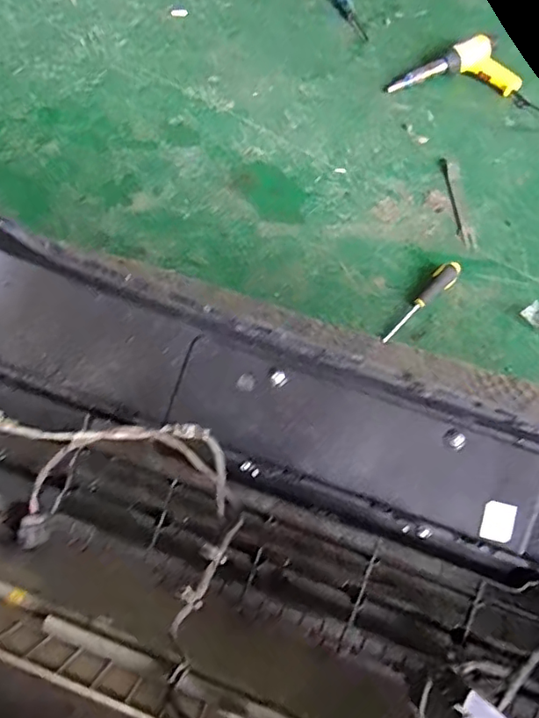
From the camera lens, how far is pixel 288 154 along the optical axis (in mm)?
1156

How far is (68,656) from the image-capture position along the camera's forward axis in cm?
49.1

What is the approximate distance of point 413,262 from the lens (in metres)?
1.005

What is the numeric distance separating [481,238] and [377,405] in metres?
0.514

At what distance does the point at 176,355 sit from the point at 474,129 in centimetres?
90.1

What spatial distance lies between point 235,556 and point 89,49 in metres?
1.186

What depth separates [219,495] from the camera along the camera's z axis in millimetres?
644

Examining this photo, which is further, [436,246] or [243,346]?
[436,246]

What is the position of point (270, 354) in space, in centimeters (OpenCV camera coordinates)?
(0.2, -0.6, 71.8)

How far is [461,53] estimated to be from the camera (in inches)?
50.77

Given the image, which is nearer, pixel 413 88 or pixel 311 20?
pixel 413 88

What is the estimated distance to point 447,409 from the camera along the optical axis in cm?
68.1

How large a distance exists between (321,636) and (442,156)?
0.945 m

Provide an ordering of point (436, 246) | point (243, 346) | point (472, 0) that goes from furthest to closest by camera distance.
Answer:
point (472, 0) → point (436, 246) → point (243, 346)

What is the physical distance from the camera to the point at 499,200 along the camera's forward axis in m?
1.115

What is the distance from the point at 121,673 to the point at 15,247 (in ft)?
1.643

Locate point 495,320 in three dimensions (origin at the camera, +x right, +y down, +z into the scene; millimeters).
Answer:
(381, -64, 957)

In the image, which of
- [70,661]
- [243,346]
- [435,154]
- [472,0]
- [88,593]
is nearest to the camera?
[70,661]

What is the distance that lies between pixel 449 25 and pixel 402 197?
0.667m

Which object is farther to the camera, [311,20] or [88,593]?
[311,20]

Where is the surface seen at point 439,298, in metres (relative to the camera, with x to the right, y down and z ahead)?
(0.287, -0.102, 0.959)

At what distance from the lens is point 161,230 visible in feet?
3.403

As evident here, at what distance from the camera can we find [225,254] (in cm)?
101.4
